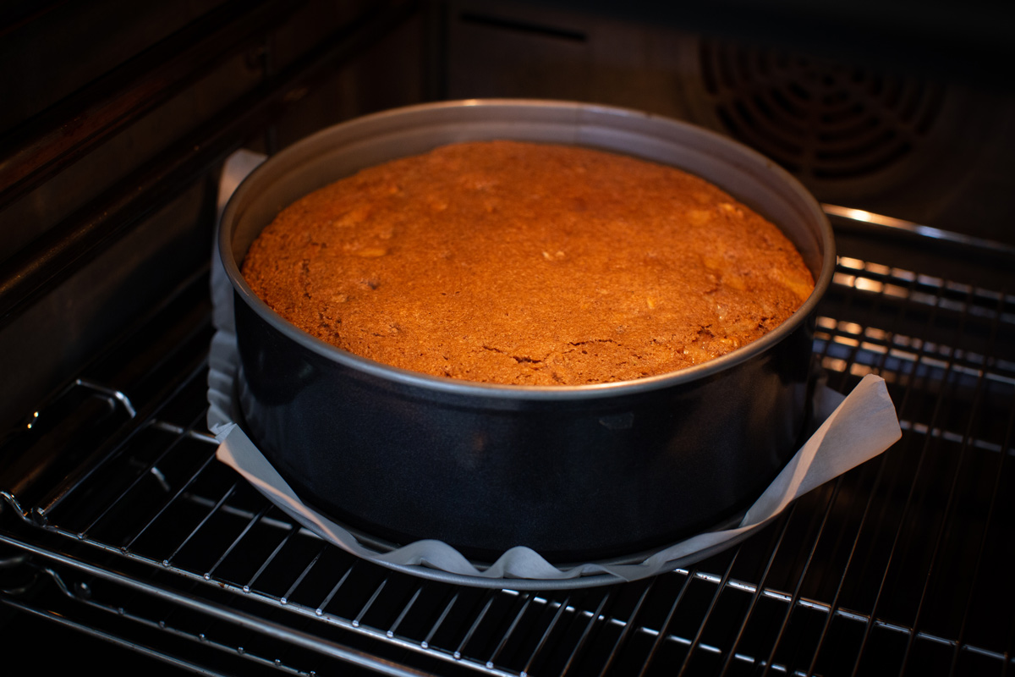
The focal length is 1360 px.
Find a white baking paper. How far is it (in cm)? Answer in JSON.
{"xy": [802, 473], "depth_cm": 57.3}
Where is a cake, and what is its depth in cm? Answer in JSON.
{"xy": [527, 267], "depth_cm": 61.7}
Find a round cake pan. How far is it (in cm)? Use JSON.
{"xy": [518, 429], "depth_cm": 52.1}
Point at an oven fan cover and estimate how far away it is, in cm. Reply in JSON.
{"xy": [843, 126], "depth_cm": 74.4}
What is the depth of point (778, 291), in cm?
61.6
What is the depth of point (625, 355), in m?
0.570
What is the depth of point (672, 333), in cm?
58.3
